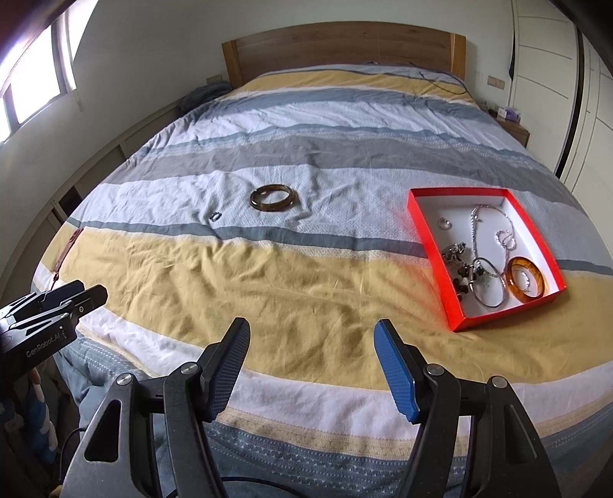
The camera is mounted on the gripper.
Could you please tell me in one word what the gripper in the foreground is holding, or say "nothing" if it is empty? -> Nothing
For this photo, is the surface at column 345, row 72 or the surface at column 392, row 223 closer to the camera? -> surface at column 392, row 223
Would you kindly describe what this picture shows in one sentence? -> Black robot grippers are in front of a bed with a striped cover, on which there are a red-edged box of jewelry and a dark bangle-like ring.
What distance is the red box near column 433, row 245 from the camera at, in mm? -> 249
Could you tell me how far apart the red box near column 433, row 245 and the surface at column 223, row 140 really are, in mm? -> 678
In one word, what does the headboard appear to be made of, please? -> Wood
